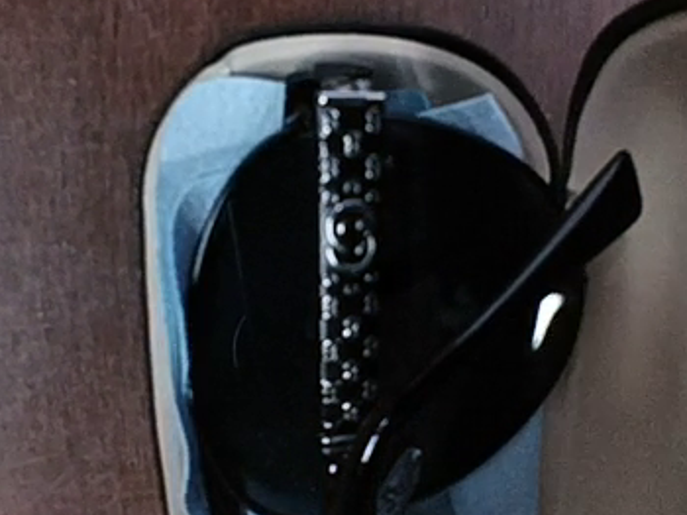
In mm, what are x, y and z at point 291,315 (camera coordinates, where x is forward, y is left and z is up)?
(89, 7, -8)

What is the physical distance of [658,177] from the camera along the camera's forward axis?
8.8 centimetres

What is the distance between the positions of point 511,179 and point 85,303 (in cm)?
6.5

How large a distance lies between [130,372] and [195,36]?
0.05 metres

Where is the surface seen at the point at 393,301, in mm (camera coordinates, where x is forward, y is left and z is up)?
(89, -7, -6)

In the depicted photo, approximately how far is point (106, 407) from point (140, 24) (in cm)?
5.9

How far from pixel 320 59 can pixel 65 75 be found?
38 mm

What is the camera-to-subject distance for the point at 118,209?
0.310 ft

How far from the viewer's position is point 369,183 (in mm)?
86

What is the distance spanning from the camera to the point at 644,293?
9.1 centimetres

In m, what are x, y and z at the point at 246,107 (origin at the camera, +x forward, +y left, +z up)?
(0.087, 0.013, 0.020)

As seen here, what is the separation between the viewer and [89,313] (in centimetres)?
9.6

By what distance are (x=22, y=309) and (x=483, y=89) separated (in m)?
0.08

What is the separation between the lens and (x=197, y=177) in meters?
0.09

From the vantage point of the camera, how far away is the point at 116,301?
9.7 cm

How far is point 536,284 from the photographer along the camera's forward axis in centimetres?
9.0

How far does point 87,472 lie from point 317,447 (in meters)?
0.04

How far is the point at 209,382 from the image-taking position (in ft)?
0.30
